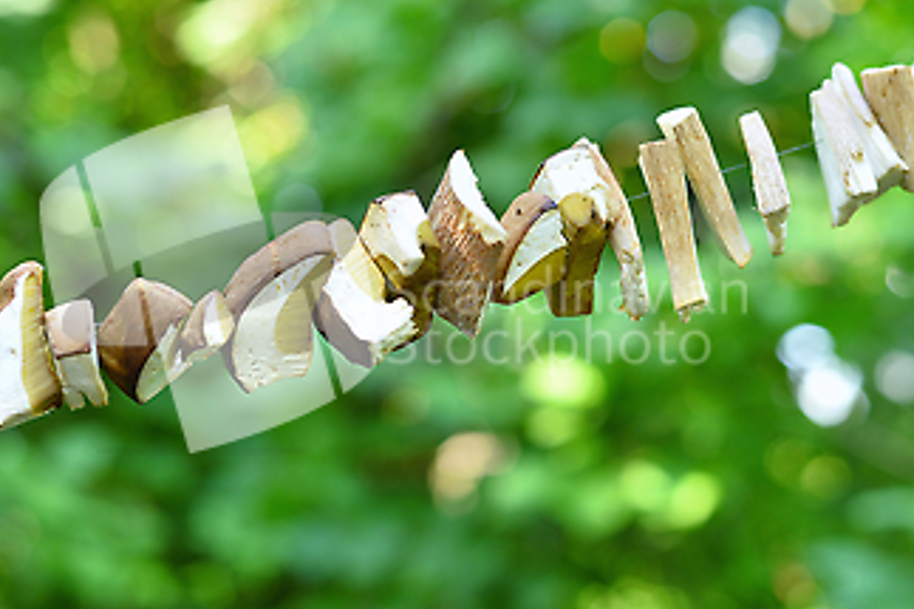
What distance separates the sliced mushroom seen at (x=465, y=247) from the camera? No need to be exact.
39 cm
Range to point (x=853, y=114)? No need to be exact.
41 cm
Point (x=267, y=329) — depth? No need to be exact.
40 cm
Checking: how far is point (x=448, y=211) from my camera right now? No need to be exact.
39 cm
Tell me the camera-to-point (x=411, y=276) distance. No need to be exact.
39 cm
